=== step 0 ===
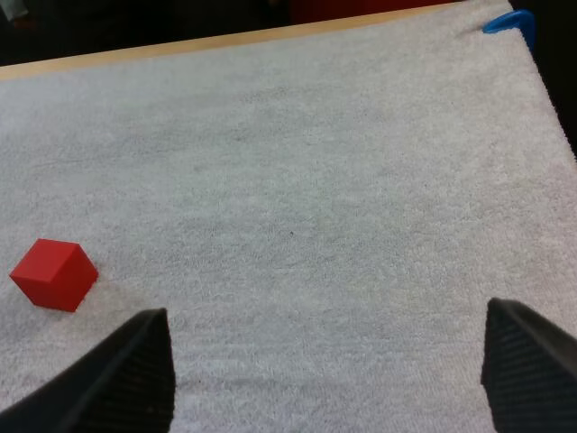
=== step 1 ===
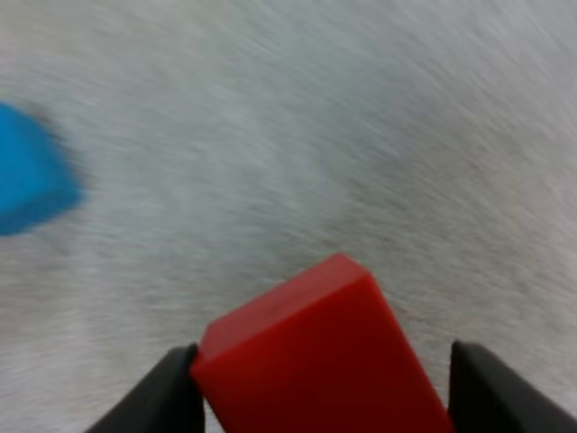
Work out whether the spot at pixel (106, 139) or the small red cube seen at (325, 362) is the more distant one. the spot at pixel (106, 139)
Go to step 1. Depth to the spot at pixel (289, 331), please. approximately 0.108 m
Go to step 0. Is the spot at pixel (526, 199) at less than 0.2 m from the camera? no
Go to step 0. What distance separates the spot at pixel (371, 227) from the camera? approximately 0.447 m
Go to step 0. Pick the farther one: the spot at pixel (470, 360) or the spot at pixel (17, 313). the spot at pixel (17, 313)
